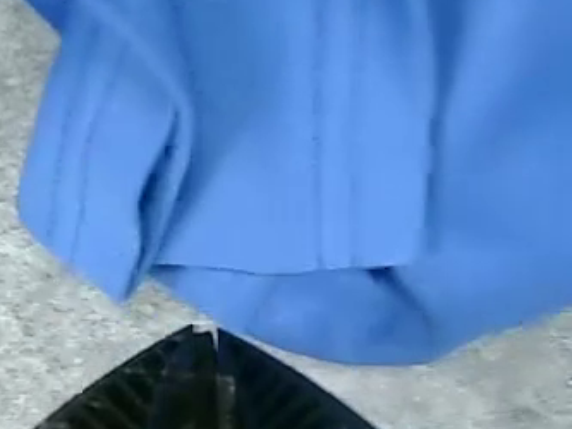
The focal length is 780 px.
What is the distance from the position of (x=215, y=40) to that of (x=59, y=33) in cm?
2.9

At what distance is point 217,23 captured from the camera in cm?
14.1

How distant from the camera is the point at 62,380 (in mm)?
179

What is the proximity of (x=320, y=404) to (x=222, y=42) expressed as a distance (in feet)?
0.220

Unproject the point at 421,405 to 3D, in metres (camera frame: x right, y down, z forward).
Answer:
(0.032, 0.045, 0.183)

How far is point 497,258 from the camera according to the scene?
5.71 inches

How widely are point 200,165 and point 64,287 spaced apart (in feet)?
0.158

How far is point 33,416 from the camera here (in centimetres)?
18.3

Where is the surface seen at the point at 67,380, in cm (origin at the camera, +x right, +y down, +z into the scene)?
(-5.1, 3.8, 17.9)

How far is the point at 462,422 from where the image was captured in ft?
0.605

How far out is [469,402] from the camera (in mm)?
182

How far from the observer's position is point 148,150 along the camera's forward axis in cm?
14.2

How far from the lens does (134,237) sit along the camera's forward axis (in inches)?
5.71

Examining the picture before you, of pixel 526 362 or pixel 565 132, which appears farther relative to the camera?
pixel 526 362

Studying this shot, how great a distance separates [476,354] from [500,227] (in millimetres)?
45

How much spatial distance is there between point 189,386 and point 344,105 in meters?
0.057

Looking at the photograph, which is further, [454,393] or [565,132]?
[454,393]

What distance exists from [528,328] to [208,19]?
96 mm

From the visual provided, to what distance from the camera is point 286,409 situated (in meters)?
0.114

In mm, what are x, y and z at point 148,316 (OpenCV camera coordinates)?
(-31, 23, 172)
